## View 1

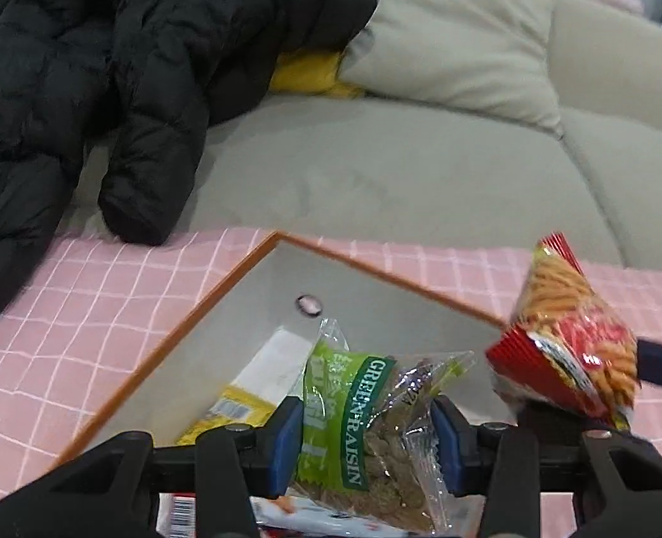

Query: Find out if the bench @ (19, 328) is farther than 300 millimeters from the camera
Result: yes
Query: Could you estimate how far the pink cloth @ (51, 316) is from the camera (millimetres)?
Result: Maybe 431 millimeters.
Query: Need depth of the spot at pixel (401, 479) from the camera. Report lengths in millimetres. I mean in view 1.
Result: Around 124 millimeters.
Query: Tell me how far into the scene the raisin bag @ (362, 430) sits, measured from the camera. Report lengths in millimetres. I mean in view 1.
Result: Its depth is about 130 millimeters.
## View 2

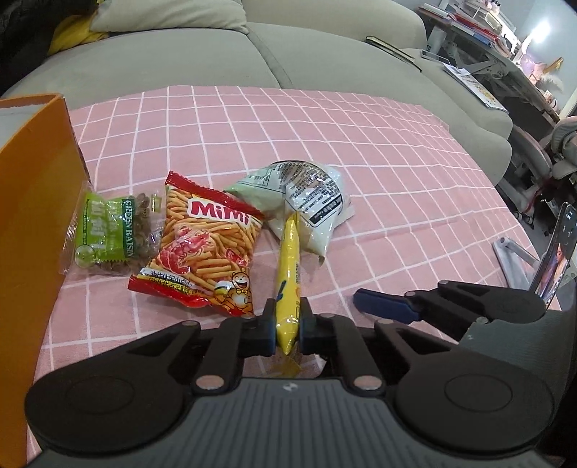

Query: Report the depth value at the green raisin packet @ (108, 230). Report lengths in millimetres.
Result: I'd say 153 millimeters.
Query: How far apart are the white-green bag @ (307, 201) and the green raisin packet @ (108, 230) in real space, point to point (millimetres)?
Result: approx 141 millimeters
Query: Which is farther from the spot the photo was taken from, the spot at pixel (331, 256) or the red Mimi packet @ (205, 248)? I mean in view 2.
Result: The more distant is the spot at pixel (331, 256).
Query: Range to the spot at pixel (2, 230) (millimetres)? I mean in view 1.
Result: It's 449 millimeters away.
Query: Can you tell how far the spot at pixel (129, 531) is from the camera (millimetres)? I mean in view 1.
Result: Maybe 58 millimeters.
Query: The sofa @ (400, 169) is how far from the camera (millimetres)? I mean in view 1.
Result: About 660 millimeters.
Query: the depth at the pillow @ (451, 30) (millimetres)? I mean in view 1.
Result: Roughly 793 millimeters.
